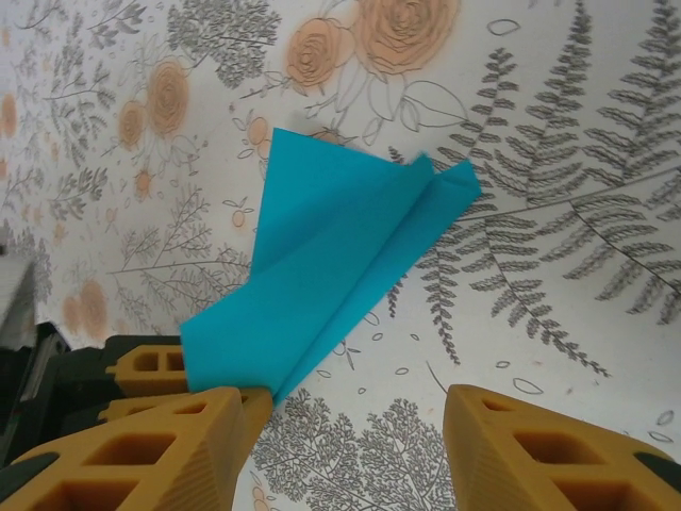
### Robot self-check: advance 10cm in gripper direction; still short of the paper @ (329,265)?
no

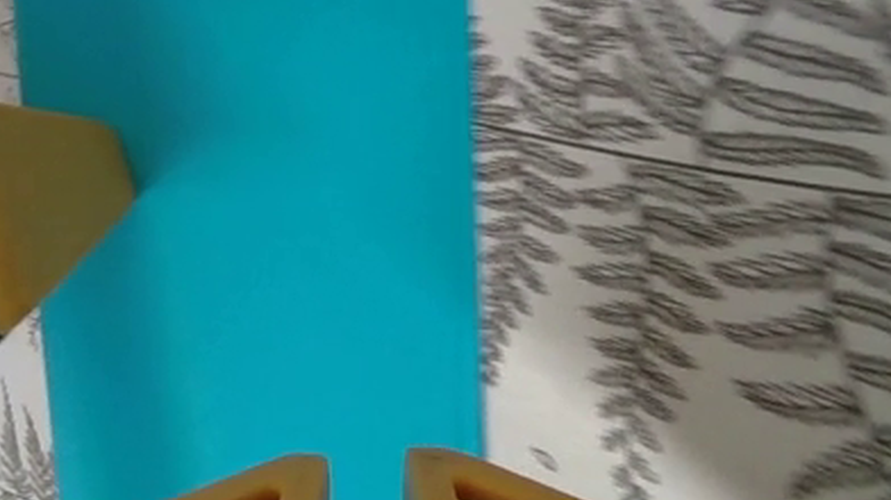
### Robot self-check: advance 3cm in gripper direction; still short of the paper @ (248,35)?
yes

